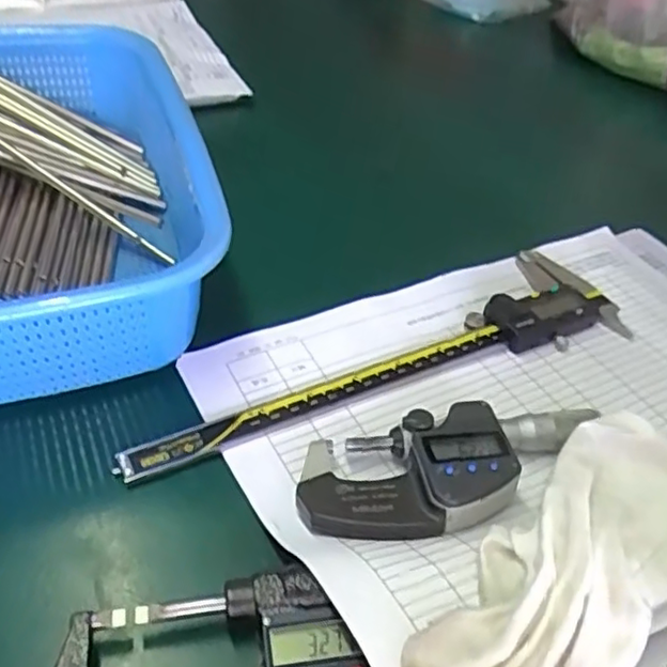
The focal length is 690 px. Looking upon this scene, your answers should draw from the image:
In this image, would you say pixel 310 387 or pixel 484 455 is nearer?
pixel 484 455

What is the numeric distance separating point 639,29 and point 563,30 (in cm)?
7.6

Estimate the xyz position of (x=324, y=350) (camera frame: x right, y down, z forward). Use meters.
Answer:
(-0.005, 0.009, 0.364)

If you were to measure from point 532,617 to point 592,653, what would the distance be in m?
0.022

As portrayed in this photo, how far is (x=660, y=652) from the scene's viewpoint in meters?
0.259

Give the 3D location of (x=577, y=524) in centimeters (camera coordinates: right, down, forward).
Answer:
(8.9, 7.0, 25.4)

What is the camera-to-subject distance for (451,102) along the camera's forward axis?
2.682 feet

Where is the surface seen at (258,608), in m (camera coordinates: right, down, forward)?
(-0.027, 0.099, 0.250)

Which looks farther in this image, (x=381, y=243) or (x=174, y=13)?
(x=381, y=243)

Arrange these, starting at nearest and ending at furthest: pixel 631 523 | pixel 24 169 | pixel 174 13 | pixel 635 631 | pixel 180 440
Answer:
1. pixel 635 631
2. pixel 631 523
3. pixel 180 440
4. pixel 24 169
5. pixel 174 13

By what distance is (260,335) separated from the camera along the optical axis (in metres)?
0.364

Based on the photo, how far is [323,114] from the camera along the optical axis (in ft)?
3.276

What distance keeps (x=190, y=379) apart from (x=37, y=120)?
0.202m

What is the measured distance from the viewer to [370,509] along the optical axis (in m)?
0.277

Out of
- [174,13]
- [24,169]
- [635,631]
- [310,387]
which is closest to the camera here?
[635,631]

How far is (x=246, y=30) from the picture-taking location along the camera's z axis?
39.72 inches

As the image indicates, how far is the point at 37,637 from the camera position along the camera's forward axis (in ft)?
1.110

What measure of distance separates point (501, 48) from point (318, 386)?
1.670 ft

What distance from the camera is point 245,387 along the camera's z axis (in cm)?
34.2

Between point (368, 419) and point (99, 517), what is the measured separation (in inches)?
5.54

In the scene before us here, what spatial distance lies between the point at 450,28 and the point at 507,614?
0.647 meters

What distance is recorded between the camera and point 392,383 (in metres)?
0.348

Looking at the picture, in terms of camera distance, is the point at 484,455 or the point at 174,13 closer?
the point at 484,455
